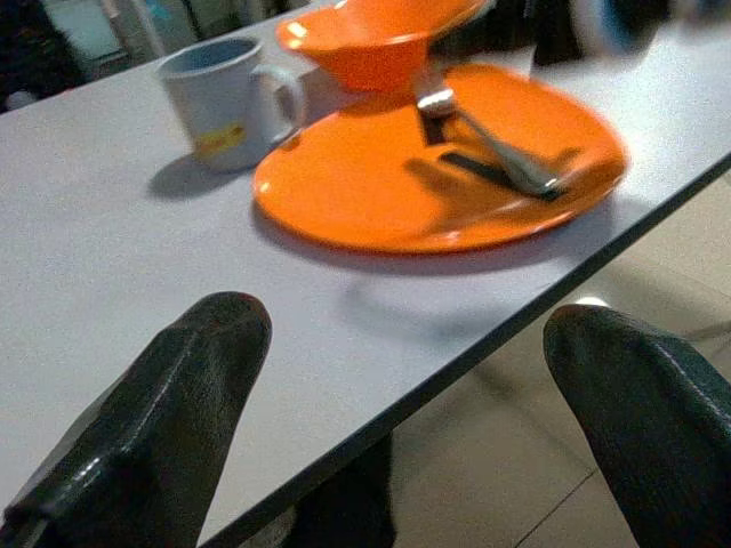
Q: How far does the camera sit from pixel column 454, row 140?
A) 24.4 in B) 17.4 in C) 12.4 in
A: C
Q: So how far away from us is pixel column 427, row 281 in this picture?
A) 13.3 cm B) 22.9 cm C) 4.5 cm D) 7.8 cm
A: B
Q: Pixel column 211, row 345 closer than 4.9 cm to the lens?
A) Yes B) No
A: B
